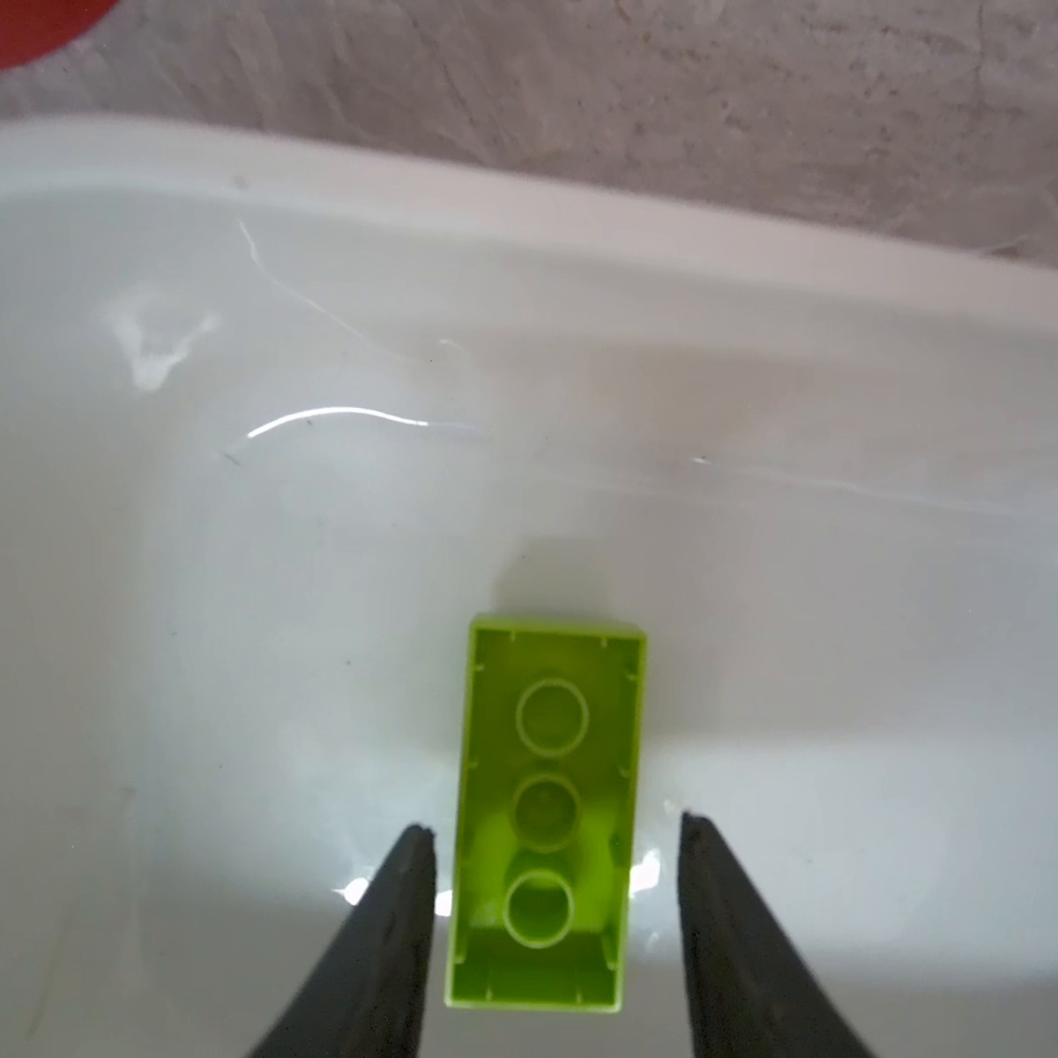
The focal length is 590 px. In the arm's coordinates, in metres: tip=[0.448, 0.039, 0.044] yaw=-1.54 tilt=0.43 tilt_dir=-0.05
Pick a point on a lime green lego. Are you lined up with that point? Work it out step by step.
Lime green lego: pixel (548, 725)
Going straight down, the gripper lands at: (560, 834)
Error right in the image ~ -0.002 m
Error up in the image ~ 0.017 m
Image right, in the arm's axes = (cos(yaw), sin(yaw)) = (cos(-1.54), sin(-1.54)) = (0.031, -1.000)
Image up, in the arm's axes = (-sin(yaw), cos(yaw)) = (1.000, 0.031)
Move = error right * image right + error up * image up = -0.002 * (0.031, -1.000) + 0.017 * (1.000, 0.031) = (0.017, 0.003) m
Target = tip + move = (0.448, 0.039) + (0.017, 0.003) = (0.465, 0.042) m
Distance to move = sqrt(0.017**2 + 0.003**2) = 0.017 m
Lined up (within 0.02 m)? 0.017 < 0.02, so yes
